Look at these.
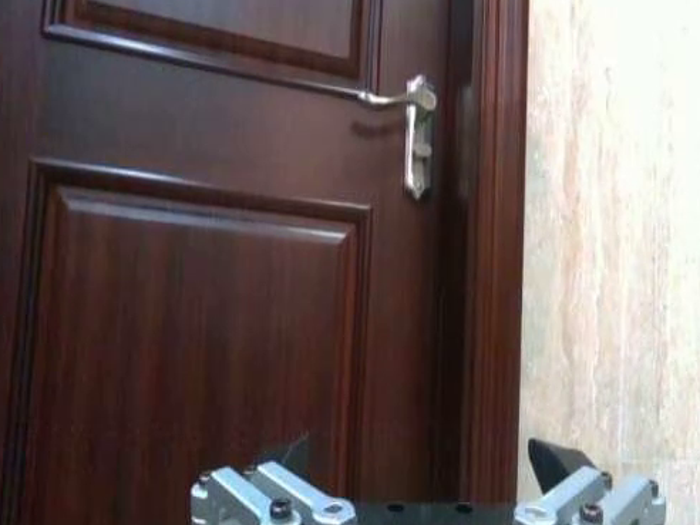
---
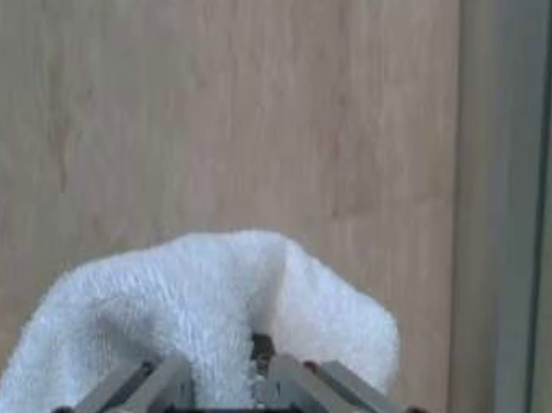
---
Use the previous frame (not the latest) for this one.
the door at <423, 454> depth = 27 inches
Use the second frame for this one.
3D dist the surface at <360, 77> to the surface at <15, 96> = 9 inches
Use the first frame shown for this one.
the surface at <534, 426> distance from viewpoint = 24 inches
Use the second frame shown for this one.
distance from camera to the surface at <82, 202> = 13 inches
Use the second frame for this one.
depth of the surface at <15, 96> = 12 inches
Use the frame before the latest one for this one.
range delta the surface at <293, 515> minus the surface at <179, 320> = -20 inches
